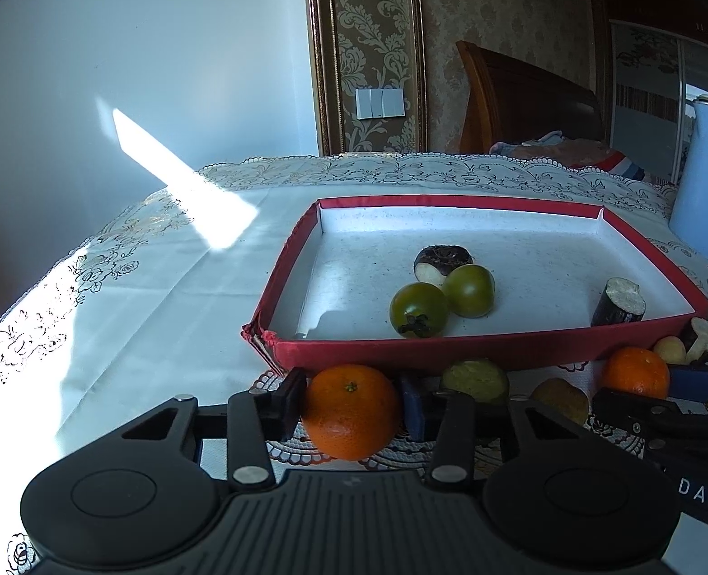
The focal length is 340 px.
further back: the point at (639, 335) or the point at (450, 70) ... point at (450, 70)
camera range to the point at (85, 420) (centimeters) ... 14.1
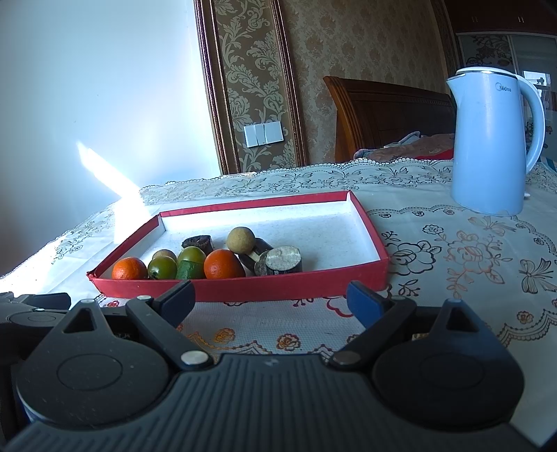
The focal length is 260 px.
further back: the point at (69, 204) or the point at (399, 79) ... point at (399, 79)
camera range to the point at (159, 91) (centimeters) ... 83.8
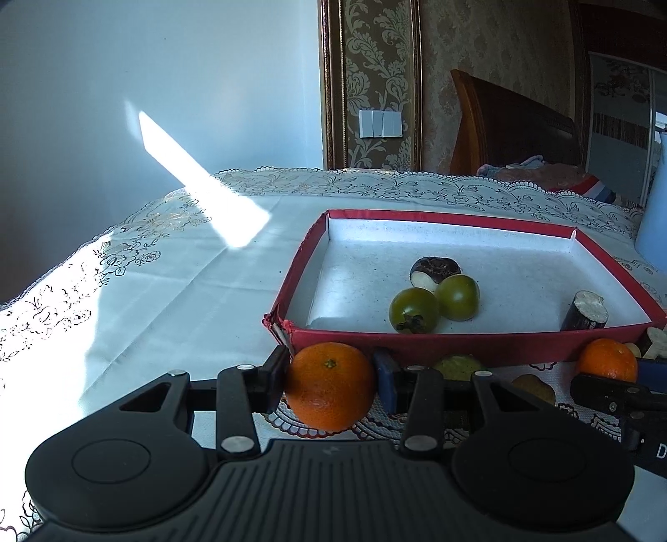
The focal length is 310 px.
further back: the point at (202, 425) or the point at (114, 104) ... point at (114, 104)
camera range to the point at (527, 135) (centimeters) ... 128.8
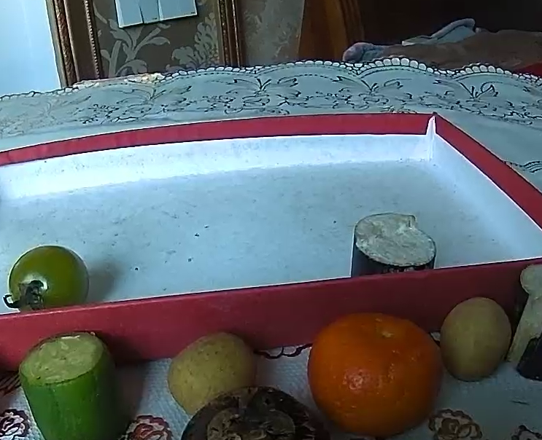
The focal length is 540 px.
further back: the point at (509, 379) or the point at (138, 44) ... point at (138, 44)
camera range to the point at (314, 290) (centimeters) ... 18.7
